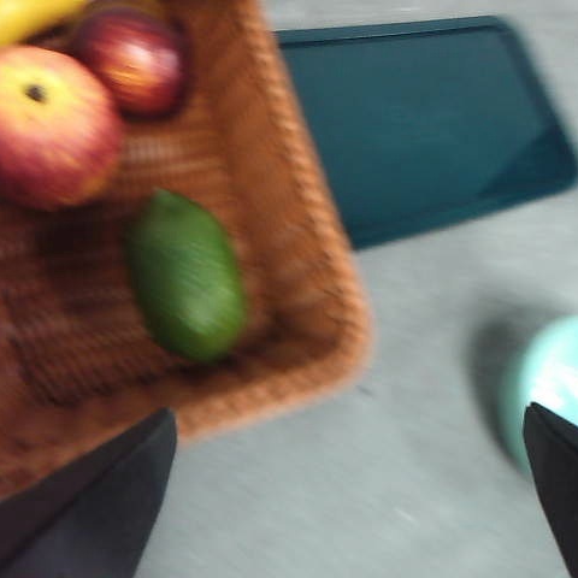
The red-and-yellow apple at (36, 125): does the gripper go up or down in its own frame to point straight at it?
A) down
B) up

B

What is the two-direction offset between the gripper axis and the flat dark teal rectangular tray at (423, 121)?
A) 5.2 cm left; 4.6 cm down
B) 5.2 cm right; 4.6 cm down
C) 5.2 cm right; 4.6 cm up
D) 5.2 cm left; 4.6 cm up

C

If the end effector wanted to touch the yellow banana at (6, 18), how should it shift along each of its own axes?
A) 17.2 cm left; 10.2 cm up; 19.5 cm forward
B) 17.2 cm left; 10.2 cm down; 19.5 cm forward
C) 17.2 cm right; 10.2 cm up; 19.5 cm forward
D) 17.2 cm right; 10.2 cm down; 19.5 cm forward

A

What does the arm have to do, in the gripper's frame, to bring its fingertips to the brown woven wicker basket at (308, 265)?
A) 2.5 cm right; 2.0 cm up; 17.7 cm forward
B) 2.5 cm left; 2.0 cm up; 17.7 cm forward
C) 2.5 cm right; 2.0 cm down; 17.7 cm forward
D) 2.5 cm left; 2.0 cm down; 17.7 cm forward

D

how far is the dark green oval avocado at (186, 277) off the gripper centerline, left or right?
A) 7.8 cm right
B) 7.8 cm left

B

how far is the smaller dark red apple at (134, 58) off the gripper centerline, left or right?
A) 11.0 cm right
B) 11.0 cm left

B

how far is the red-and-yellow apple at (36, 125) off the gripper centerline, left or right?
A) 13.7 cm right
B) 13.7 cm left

B

